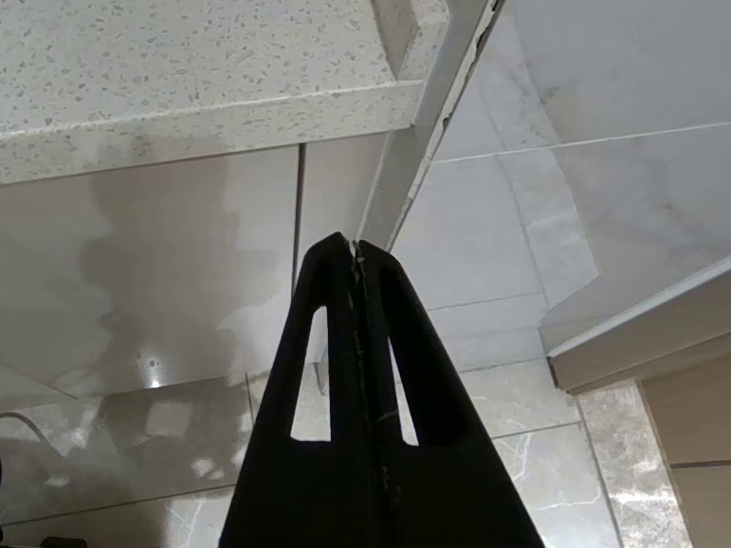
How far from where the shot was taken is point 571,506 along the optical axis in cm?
113.3

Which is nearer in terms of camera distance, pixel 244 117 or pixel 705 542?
pixel 244 117

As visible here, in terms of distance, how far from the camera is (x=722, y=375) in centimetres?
96.6

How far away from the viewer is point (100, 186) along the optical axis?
1.140ft

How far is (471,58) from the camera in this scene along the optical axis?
0.26m

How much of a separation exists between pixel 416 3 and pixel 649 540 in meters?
1.14

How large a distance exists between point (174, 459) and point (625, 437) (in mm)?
821

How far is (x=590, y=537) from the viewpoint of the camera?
112.1cm

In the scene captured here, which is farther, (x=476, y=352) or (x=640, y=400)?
(x=640, y=400)

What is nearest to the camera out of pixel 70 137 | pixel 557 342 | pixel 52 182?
pixel 70 137

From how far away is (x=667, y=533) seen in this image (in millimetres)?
1126

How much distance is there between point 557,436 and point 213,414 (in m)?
0.64

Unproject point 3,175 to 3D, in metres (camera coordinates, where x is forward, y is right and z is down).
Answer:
(0.284, -0.179, -0.049)

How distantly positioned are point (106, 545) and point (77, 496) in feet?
0.33

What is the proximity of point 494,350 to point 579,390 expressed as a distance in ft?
0.80

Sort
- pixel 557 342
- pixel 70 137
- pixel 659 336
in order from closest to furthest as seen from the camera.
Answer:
pixel 70 137 → pixel 659 336 → pixel 557 342

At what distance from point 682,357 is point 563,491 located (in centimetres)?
38.3

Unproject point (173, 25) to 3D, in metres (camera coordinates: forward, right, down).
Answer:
(0.291, -0.094, -0.122)

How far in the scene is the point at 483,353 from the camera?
1042mm

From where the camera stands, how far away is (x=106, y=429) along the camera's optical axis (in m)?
1.04

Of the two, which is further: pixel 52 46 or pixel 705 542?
pixel 705 542

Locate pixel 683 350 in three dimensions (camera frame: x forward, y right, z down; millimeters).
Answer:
(861, 421, 103)

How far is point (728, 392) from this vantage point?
96.4 centimetres
